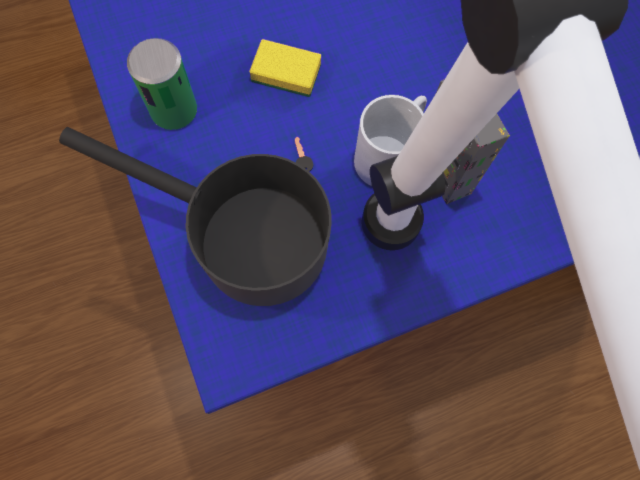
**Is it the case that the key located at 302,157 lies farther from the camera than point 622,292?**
Yep

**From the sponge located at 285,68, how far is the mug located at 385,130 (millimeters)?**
167 mm

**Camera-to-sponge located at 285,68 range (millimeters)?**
839 mm

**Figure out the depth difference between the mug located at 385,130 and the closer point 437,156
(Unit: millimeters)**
302 mm

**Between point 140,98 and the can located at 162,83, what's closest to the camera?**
The can located at 162,83

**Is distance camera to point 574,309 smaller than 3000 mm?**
Yep

